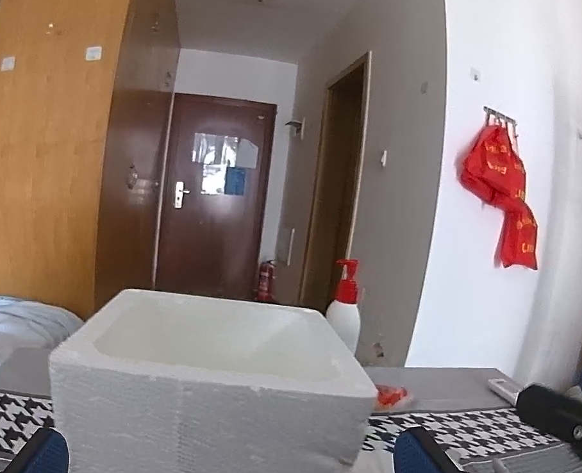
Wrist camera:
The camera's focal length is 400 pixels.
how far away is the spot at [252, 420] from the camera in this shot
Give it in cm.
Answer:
18.3
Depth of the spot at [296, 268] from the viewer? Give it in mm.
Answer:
3253
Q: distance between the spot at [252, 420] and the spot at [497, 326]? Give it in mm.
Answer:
1803
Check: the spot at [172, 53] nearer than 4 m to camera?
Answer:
yes
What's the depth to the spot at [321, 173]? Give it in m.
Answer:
2.948
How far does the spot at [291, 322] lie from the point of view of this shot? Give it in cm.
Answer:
33.9
